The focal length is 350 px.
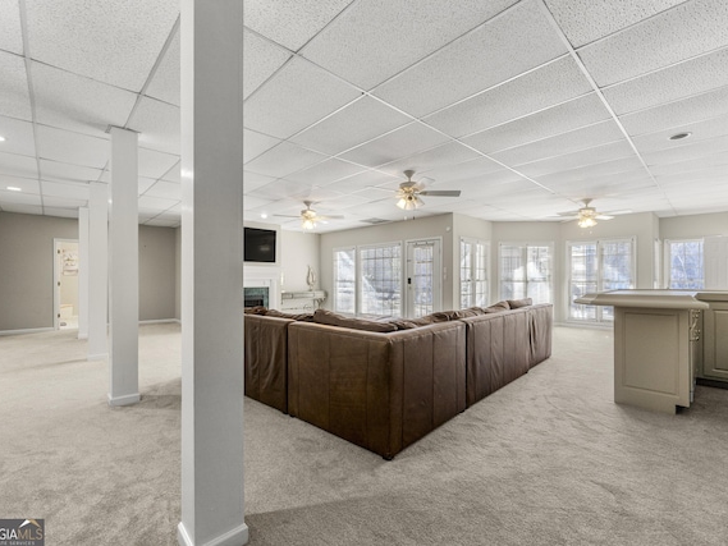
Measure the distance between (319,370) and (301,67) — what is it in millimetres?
2135

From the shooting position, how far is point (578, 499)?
1.83 meters

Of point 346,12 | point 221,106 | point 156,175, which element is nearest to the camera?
point 221,106

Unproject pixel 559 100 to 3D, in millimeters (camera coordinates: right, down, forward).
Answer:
(1519, -1339, 2661)

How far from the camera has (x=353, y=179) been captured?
4.90 meters

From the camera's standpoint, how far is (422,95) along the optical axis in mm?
2597

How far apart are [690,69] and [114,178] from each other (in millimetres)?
4585

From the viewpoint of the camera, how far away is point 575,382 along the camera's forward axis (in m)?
3.81

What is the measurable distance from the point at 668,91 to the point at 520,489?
2.94 m

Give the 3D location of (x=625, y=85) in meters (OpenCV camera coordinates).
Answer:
(1.86, -1.34, 2.43)

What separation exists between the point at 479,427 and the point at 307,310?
7475 mm

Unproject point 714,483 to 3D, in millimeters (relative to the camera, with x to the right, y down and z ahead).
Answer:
(1994, 1200, 1929)

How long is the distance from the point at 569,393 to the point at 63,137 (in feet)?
18.5

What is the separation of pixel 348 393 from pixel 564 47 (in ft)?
8.54

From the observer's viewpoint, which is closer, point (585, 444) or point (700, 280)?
point (585, 444)

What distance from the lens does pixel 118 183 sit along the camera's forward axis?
3276 millimetres

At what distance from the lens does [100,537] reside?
1619 mm

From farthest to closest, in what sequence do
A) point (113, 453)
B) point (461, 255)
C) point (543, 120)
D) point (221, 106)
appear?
1. point (461, 255)
2. point (543, 120)
3. point (113, 453)
4. point (221, 106)

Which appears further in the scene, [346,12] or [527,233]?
[527,233]

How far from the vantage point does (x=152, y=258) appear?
8947 millimetres

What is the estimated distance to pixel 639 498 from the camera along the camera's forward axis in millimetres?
1830

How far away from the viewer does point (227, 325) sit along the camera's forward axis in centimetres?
154

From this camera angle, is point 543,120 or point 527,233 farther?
point 527,233
